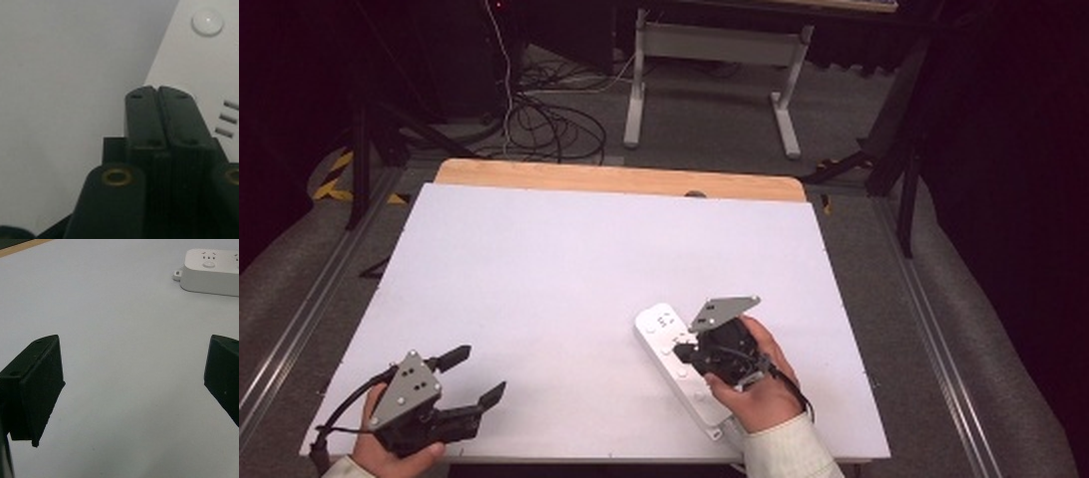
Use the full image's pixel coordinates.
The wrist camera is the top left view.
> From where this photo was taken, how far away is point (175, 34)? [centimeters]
about 16.5 centimeters
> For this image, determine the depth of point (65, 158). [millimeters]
about 181 millimeters
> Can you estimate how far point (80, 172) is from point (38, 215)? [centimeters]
about 2.8 centimeters
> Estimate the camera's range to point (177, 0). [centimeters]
about 20.9 centimeters
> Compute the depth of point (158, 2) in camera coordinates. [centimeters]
about 20.9 centimeters
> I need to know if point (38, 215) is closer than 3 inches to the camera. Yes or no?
no
